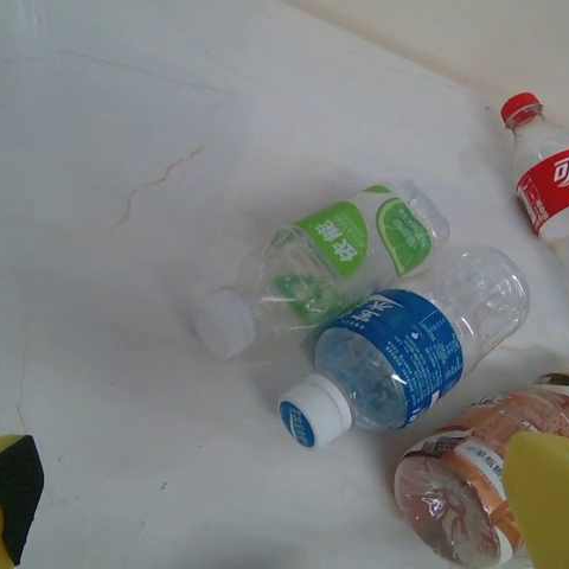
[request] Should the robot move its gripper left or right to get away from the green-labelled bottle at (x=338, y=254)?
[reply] left
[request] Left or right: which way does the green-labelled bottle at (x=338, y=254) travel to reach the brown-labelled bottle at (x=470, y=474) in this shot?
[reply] right
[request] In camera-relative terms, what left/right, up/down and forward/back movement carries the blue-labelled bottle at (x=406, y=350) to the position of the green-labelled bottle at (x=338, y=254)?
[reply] left 0.027 m, up 0.046 m and forward 0.024 m
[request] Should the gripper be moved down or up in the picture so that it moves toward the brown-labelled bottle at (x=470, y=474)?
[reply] down
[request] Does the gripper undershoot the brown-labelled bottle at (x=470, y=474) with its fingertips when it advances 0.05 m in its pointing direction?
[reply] yes
